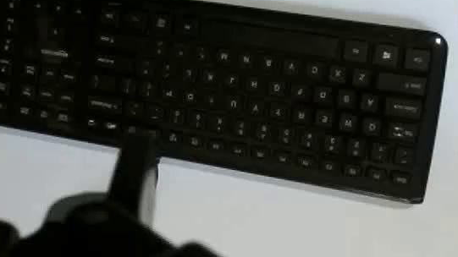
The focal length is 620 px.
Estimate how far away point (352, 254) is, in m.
0.527
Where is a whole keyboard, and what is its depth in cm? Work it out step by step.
Position in the image: (196, 79)
Endpoints: (174, 158), (197, 1)
Span in the image = √((197 − 174)² + (158 − 1)²) = 159 px
Physical span ≈ 13.7 cm
Depth = focal length × physical span / span in the image = 620 × 13.7 / 159 = 53.4 cm
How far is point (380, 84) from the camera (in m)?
0.493
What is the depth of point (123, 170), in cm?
13.6
